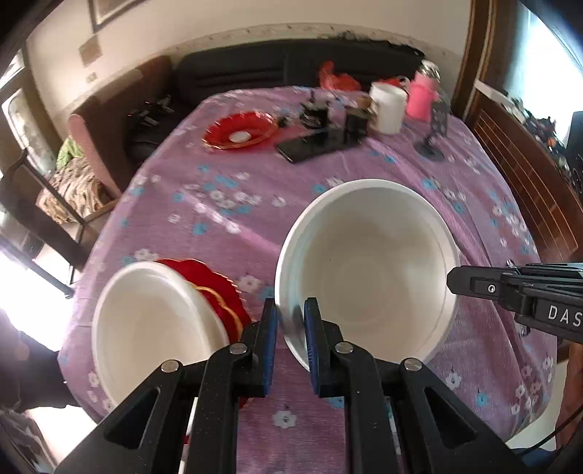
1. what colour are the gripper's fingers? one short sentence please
the gripper's fingers are black.
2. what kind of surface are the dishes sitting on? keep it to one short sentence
they're on a table covered with a floral tablecloth.
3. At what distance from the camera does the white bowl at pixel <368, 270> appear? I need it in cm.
16.7 centimetres.
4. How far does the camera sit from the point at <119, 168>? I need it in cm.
105.8 centimetres.
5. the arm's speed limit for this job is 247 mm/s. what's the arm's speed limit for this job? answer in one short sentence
the arm's speed limit is 247 mm/s.
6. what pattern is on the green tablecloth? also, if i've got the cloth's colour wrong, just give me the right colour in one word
purple
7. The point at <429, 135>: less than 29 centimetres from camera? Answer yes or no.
No.
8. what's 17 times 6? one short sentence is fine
17 times 6 is 102.
